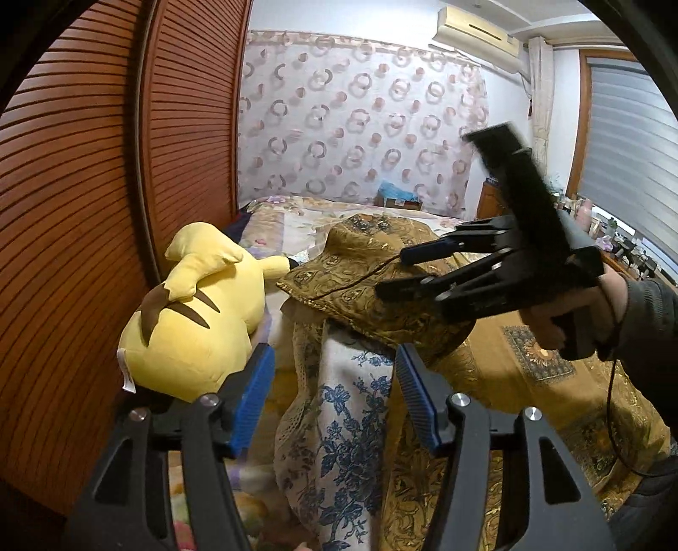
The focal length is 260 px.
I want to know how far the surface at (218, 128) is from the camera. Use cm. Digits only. 84
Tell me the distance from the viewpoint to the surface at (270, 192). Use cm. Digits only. 204
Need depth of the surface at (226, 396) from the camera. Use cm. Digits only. 8
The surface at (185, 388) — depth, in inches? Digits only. 13
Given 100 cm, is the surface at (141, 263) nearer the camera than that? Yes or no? Yes
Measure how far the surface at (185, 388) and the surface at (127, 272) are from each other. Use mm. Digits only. 362
